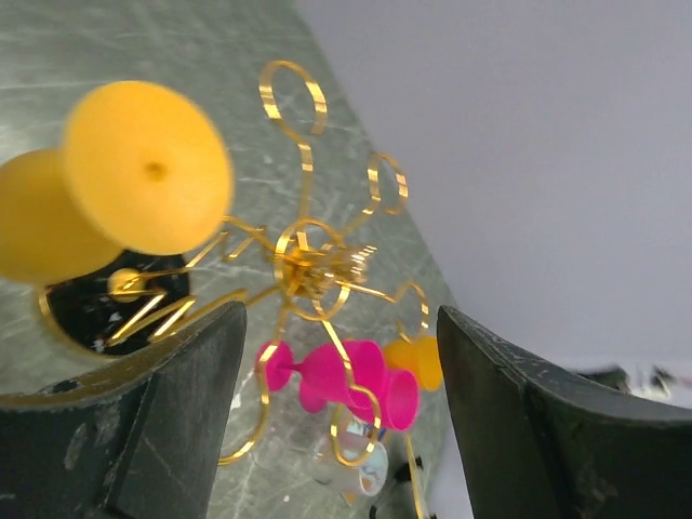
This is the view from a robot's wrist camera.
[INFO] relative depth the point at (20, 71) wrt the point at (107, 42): -2.7 inches.
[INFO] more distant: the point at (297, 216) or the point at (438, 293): The point at (438, 293).
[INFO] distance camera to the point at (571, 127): 27.2 inches.
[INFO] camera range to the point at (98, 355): 16.4 inches.
